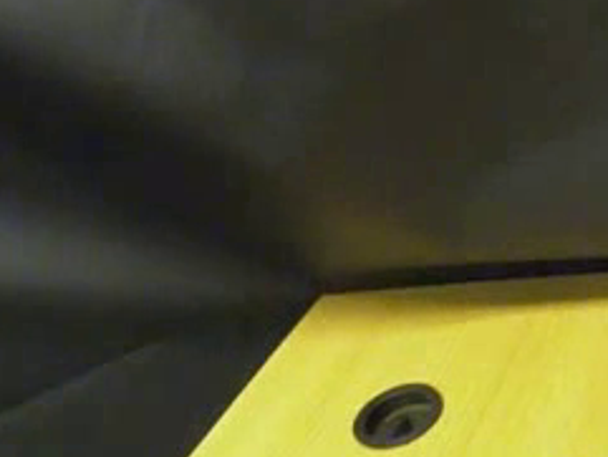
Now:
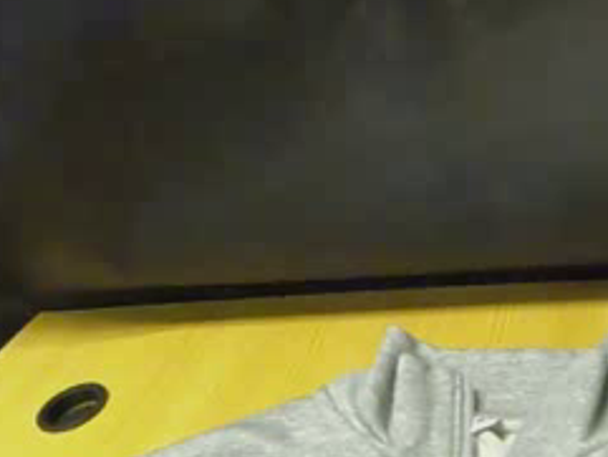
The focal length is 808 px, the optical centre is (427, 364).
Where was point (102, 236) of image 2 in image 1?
[430, 206]
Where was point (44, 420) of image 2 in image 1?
[362, 431]
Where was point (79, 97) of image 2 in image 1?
[402, 31]
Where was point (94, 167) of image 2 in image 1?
[423, 121]
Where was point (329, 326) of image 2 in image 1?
out of view
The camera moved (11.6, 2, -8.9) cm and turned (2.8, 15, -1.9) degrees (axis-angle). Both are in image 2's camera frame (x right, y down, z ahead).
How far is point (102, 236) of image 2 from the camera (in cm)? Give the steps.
Same point in image 1: (430, 206)
Lens distortion: too large to triangulate
Depth ≈ 53.2 cm
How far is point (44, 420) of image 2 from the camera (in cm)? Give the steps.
Same point in image 1: (362, 431)
Lens distortion: too large to triangulate
Depth ≈ 52.4 cm
